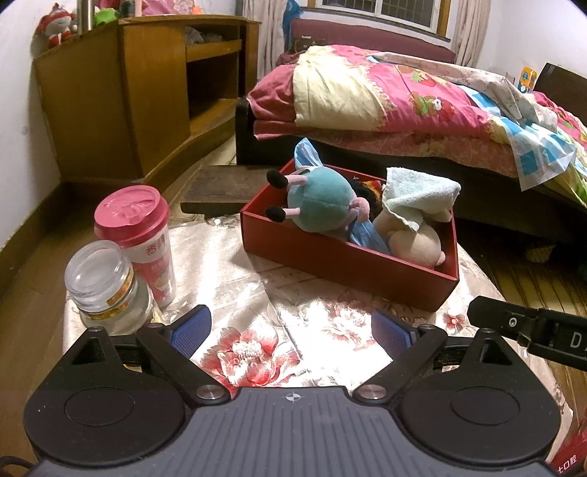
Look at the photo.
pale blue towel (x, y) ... (x=418, y=193)
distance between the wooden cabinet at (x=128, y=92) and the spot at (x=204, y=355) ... 71.2 centimetres
